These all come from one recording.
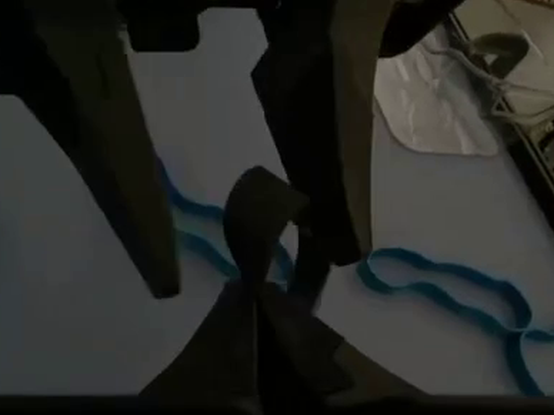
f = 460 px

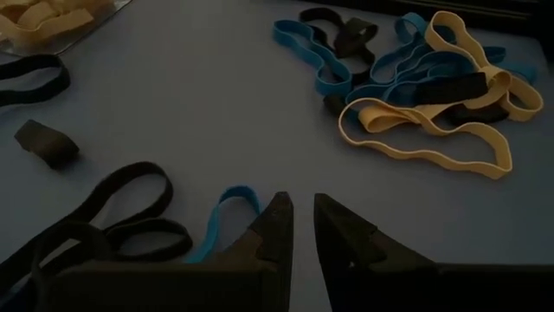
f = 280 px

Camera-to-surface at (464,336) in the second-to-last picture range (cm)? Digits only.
38.6
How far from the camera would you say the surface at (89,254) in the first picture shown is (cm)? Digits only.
29.2
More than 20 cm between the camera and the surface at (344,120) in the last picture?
yes
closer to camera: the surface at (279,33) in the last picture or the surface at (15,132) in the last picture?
surface at (15,132) in the last picture
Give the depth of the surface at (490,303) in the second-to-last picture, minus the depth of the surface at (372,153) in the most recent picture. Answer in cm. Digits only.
16.6
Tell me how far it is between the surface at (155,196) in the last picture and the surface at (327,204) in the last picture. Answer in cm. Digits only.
17.4
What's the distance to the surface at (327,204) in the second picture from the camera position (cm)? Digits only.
9.3
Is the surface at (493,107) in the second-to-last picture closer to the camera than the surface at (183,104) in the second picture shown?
no
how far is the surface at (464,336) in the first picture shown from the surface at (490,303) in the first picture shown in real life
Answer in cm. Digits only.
4.9
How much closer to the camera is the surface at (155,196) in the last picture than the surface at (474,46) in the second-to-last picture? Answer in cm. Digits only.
41.1
